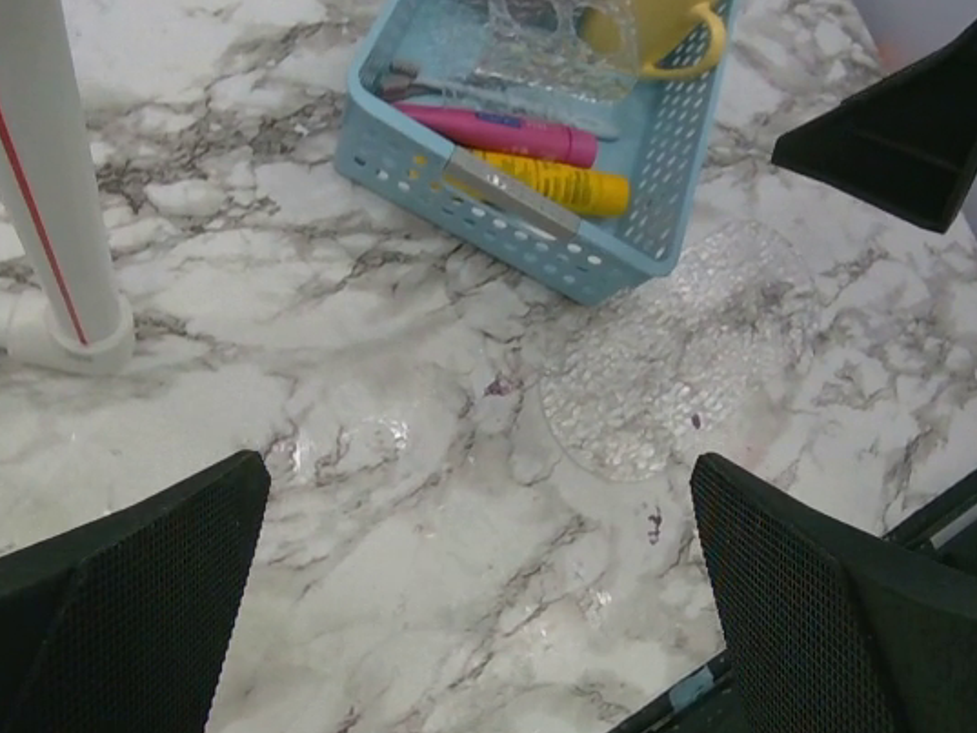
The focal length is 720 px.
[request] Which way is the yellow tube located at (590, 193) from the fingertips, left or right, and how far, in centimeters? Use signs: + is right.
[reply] 6
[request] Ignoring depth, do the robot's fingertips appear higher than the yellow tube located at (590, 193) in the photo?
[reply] no
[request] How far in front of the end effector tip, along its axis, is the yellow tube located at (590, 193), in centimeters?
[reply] 32
